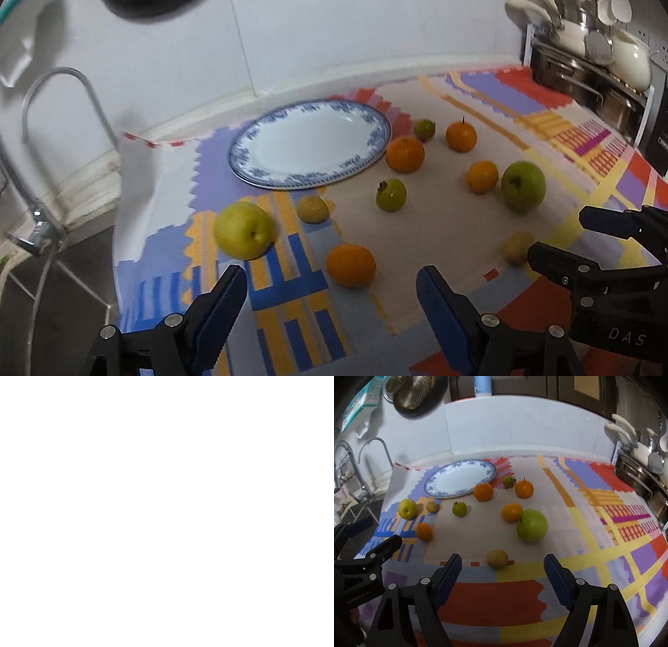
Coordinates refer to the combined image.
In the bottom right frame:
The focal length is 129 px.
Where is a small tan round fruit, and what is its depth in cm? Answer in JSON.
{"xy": [497, 559], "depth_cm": 15.6}
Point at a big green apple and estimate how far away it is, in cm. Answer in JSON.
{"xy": [531, 525], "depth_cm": 16.9}
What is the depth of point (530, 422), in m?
0.333
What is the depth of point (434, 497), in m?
0.287
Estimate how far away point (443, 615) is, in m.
0.118
